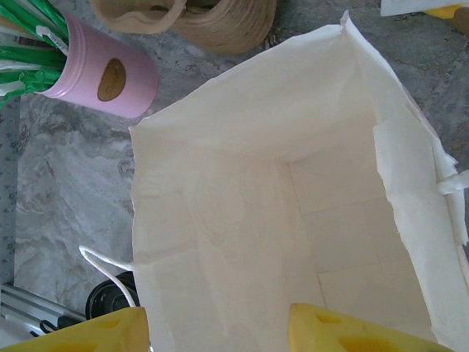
1. Is the pink cup closer to the right or left edge of the photo?
left
2. If you edit the photo so the brown pulp cup carrier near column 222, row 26 and the pink cup trade places, would the brown pulp cup carrier then be on the right or left of the pink cup?
left
